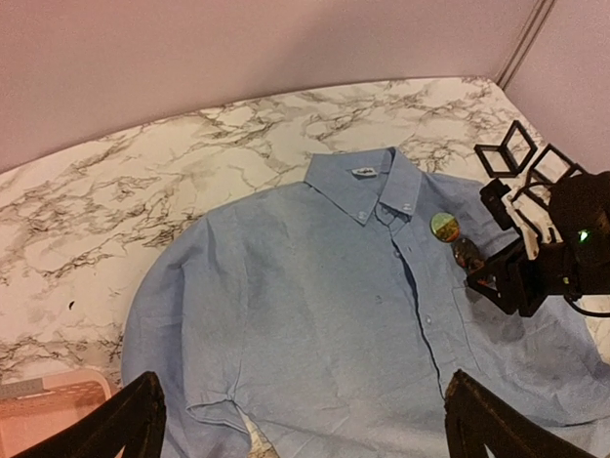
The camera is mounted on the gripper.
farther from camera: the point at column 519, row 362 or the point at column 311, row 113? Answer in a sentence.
When the point at column 519, row 362 and the point at column 311, row 113 are compared by camera distance, the farther is the point at column 311, row 113.

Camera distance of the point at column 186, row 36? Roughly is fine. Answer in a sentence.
The point at column 186, row 36 has a depth from the camera of 375 millimeters.

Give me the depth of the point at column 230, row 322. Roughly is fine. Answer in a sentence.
From the viewpoint of this photo, the point at column 230, row 322 is 324 millimeters away.

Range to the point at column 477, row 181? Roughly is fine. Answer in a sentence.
In this image, the depth of the point at column 477, row 181 is roughly 451 millimeters.

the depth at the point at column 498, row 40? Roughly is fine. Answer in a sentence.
Seen from the camera, the point at column 498, row 40 lies at a depth of 591 millimeters.

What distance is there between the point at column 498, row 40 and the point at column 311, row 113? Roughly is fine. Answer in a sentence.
The direct distance between the point at column 498, row 40 and the point at column 311, row 113 works out to 505 millimeters.

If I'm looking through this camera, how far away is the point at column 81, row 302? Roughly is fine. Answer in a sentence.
Relative to the camera, the point at column 81, row 302 sits at a depth of 315 millimeters.

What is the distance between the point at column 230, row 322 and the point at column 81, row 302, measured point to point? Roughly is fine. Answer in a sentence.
distance from the point at column 230, row 322 to the point at column 81, row 302 is roughly 180 millimeters

